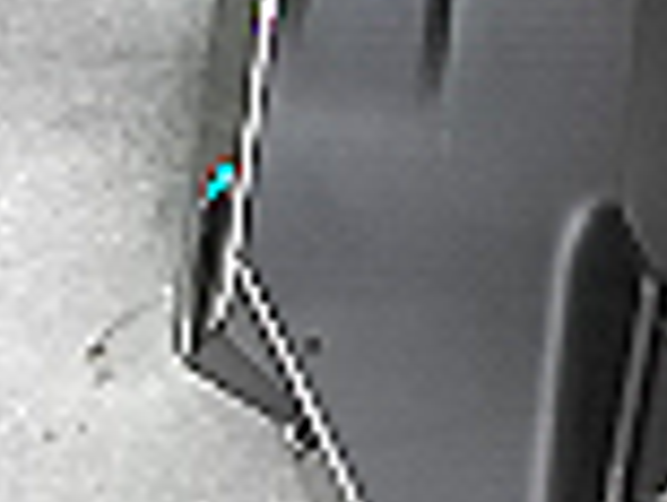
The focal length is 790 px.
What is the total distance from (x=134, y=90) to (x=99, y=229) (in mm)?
125

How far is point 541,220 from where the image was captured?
1.516 ft

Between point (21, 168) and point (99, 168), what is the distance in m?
0.06

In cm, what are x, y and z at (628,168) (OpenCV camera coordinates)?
(20.0, -5.6, 51.0)

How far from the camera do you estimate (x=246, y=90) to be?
0.45m

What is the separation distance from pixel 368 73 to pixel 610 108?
15.6 cm

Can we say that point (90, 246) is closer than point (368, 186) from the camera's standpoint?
No

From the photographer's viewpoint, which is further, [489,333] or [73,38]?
[73,38]

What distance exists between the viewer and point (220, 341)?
1.550ft

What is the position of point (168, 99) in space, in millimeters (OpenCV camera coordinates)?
(-141, -134, 724)

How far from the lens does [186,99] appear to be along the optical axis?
725 millimetres

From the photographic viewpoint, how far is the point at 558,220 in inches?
18.26

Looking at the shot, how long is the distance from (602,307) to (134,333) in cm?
45.0

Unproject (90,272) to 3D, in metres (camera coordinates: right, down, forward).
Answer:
(-0.208, 0.018, 0.736)

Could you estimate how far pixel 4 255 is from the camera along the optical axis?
72.4 cm

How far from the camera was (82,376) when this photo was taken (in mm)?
747

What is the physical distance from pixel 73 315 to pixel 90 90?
0.20 m

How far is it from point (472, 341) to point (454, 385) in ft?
0.09

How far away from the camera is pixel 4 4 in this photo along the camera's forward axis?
2.286ft

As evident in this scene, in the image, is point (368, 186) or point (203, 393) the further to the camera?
point (203, 393)

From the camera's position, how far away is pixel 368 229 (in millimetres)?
446
